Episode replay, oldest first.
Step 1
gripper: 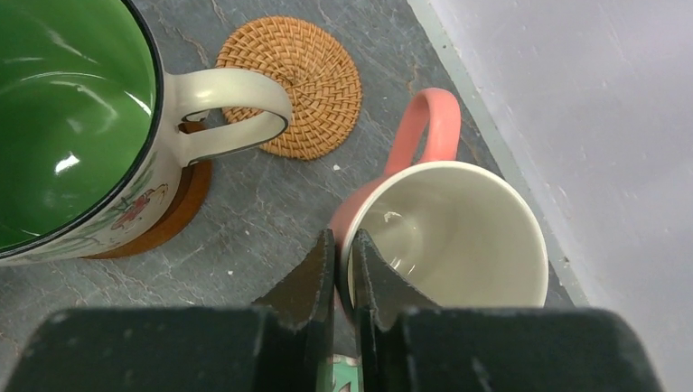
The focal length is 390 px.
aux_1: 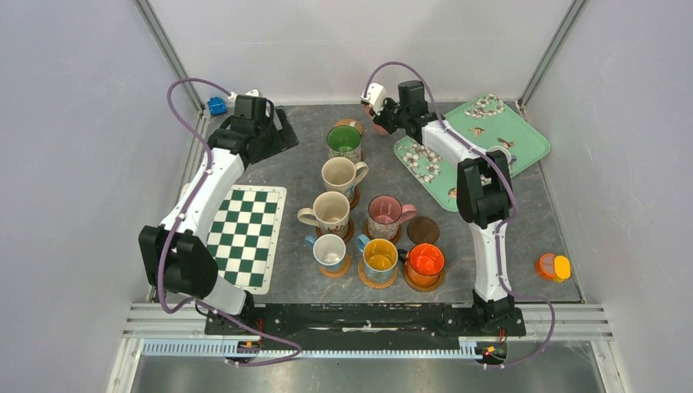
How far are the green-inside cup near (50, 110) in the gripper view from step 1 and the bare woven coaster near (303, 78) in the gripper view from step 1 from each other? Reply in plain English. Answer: Best guess: 14.3 cm.
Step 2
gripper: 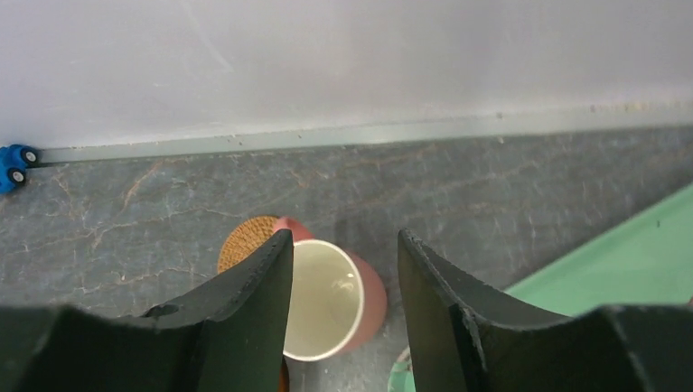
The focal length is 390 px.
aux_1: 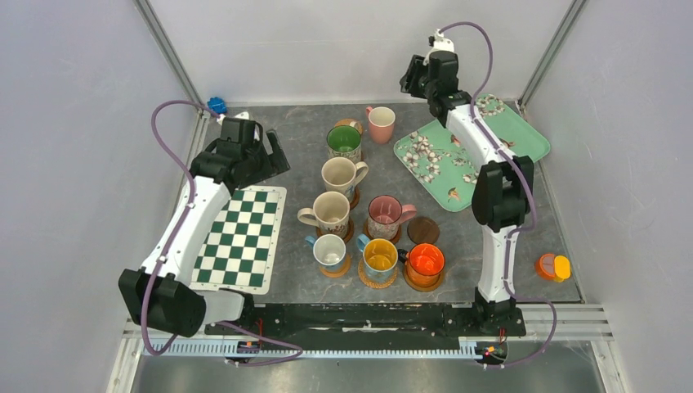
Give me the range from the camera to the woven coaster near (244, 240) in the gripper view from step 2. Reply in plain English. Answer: Around 41.7 cm.
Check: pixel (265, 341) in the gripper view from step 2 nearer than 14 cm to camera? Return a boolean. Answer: true
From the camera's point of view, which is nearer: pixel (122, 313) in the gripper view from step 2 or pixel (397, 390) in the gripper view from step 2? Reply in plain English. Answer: The nearer one is pixel (397, 390) in the gripper view from step 2.
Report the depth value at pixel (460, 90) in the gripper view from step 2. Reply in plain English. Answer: Pixel (460, 90) in the gripper view from step 2 sits about 34.9 cm away.
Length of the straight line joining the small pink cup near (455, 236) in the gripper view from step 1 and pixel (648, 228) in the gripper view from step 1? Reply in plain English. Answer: Straight line: 19.3 cm.
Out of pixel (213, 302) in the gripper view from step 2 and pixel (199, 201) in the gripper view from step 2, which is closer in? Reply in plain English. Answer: Pixel (213, 302) in the gripper view from step 2 is the nearer one.
